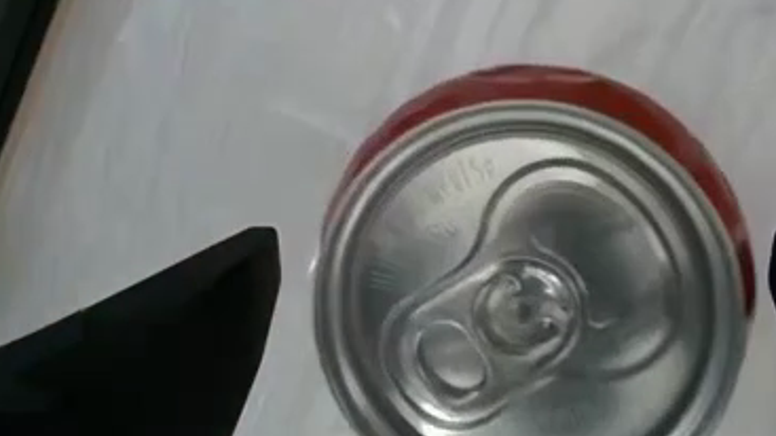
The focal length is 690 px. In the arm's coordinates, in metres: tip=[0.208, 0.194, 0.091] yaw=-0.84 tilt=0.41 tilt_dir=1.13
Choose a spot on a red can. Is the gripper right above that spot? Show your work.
Red can: pixel (538, 301)
Spot straight below the gripper: (519, 256)
Gap right in the picture ≈ 0.004 m
Gap up in the picture ≈ -0.005 m
Picture right, in the arm's axes = (cos(yaw), sin(yaw)) = (cos(-0.84), sin(-0.84)) = (0.667, -0.745)
Picture up, in the arm's axes = (-sin(yaw), cos(yaw)) = (0.745, 0.667)
Move = gap right · picture right + gap up · picture up = 0.004 · (0.667, -0.745) + (-0.005) · (0.745, 0.667) = (-0.001, -0.006) m
Target = tip + move = (0.208, 0.194) + (-0.001, -0.006) = (0.207, 0.188) m
Length of the move = √((-0.001)² + (-0.006)²) = 0.006 m
Lined up (within 0.02 m)? 0.006 < 0.02, so yes
